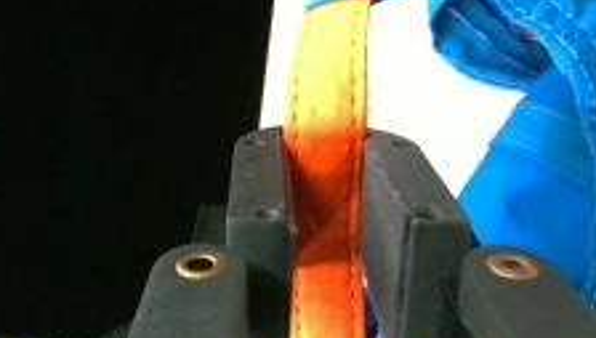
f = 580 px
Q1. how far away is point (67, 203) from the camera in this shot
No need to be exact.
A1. About 1189 millimetres.

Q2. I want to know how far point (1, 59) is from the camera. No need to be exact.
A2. About 1091 millimetres.

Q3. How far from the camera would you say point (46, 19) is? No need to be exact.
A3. About 1134 millimetres.

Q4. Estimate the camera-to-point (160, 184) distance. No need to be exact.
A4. About 1305 millimetres.

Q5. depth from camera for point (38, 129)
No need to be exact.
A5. About 1144 millimetres.

